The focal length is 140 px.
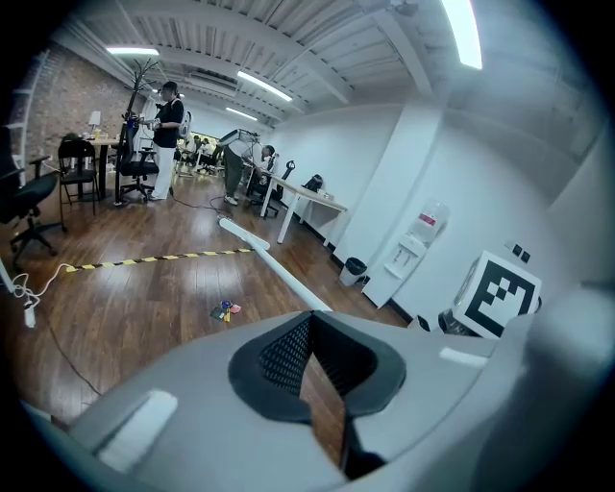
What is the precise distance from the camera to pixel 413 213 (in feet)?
4.88

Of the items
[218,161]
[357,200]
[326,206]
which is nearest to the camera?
[357,200]

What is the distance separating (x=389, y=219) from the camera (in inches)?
61.97

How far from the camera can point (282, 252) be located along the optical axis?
1778 millimetres

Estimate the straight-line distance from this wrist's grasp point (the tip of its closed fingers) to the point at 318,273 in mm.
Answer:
1618

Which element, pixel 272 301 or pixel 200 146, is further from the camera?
pixel 200 146

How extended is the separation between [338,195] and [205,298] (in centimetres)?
234.4

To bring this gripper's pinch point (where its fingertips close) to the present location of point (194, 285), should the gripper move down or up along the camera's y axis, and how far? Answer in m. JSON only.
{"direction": "down", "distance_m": 0.258}

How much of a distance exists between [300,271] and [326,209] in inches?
58.08

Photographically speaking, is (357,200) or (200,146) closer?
(357,200)

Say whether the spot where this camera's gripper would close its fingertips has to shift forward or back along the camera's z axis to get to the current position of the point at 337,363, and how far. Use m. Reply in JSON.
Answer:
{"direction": "back", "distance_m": 0.034}

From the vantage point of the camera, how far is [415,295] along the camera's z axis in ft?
4.61

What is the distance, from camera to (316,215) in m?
2.84

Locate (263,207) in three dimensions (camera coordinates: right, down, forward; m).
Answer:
(-0.803, -0.632, 2.515)

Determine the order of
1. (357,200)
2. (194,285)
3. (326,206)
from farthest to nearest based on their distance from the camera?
(326,206)
(357,200)
(194,285)

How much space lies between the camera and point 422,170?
1.31 m

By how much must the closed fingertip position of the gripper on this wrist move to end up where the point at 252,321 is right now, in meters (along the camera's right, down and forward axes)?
(-0.374, 0.465, 0.735)

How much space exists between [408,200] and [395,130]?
0.97m

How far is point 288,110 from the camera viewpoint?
4.02 metres

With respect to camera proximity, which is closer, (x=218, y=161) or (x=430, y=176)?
(x=430, y=176)

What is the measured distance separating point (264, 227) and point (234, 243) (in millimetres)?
756

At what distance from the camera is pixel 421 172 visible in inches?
51.95

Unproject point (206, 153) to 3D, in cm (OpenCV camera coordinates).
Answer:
(-339.2, -295.4, 378.8)

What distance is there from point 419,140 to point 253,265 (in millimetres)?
2306

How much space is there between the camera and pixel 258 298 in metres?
1.03

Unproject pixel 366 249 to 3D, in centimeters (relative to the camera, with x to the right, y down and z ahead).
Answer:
(74.1, 9.3, 177.6)

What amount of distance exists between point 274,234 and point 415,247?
1.80 meters
